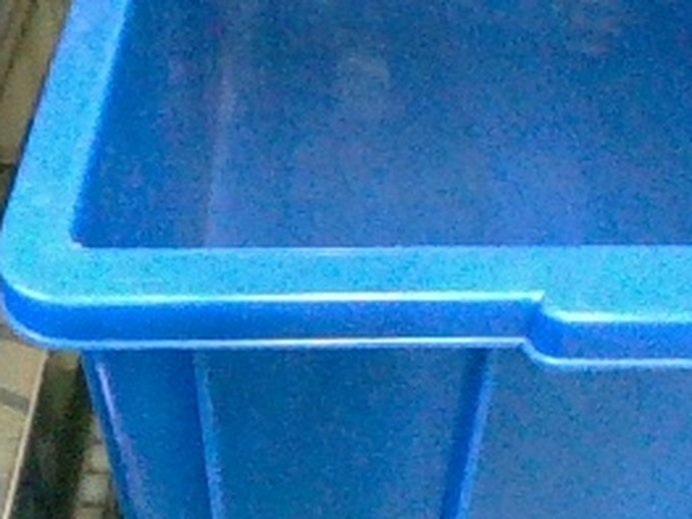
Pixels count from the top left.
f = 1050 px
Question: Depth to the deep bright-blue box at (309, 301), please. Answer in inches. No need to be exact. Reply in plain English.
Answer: Depth: 9 in.

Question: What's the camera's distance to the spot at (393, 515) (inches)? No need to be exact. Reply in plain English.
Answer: It's roughly 12 in from the lens.

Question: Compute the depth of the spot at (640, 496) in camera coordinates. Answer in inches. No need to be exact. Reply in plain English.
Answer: Estimated at 12 in.

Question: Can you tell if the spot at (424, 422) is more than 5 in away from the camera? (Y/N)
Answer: Y

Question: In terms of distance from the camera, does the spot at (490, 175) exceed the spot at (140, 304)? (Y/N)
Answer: Y

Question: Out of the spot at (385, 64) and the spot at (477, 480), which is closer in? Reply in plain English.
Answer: Pretty sure it's the spot at (477, 480).

